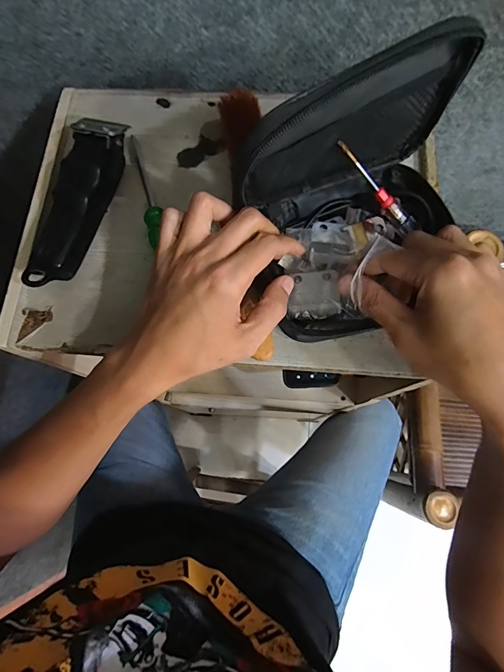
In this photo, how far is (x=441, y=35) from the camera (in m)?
0.195

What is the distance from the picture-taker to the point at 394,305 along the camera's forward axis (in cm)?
26.2

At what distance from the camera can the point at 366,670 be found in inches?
29.72

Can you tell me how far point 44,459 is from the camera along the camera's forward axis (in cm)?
29.6

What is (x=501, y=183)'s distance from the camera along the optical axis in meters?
0.548

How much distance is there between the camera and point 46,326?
0.346 m

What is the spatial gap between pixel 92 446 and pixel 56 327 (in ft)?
0.402

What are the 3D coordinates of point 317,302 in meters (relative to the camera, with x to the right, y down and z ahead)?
(0.056, -0.029, 0.310)

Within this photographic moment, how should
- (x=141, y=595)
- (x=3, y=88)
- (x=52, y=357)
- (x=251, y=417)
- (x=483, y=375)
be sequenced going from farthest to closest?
(x=251, y=417)
(x=3, y=88)
(x=52, y=357)
(x=141, y=595)
(x=483, y=375)

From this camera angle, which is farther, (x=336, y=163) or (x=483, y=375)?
(x=336, y=163)

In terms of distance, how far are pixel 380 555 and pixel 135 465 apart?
2.016 feet

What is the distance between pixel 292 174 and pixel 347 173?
5.8 centimetres

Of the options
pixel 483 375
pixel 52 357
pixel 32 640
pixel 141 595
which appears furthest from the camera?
pixel 52 357

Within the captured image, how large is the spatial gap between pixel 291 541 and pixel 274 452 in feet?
2.039

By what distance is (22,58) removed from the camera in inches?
16.24

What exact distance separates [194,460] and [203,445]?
2.13 inches

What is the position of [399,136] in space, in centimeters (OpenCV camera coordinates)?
(11.6, -15.8, 28.8)

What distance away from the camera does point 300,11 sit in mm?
357

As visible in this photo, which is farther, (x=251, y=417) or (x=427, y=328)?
(x=251, y=417)

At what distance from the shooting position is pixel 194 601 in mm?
355

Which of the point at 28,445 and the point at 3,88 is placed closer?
the point at 28,445

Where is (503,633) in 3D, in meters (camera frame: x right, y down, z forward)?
(0.184, 0.218, 0.267)

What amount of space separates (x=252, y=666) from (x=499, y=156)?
662mm
